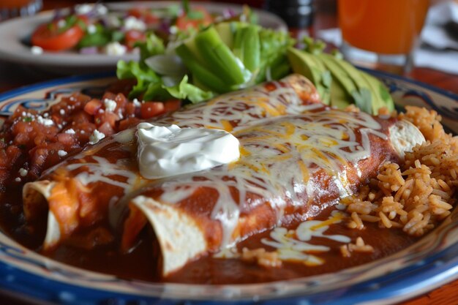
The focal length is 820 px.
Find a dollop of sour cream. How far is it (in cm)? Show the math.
Location: (182, 150)
Edge pixels: (137, 151), (238, 148)
Span in pixels = sqrt((238 - 137)^2 + (151 - 148)^2) = 101 px
Real span: about 4.9 cm
Distance from the camera = focal length * real span / span in pixels = 820 * 4.9 / 101 = 39.8 cm
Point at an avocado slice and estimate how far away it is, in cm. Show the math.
Location: (311, 71)
Edge pixels: (290, 47), (329, 97)
Span in pixels = sqrt((329 - 290)^2 + (97 - 47)^2) = 63 px
Real span: about 4.2 cm
Distance from the camera = focal length * real span / span in pixels = 820 * 4.2 / 63 = 54.7 cm
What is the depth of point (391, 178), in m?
0.42
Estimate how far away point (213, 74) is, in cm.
54.3
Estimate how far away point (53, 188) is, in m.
0.39
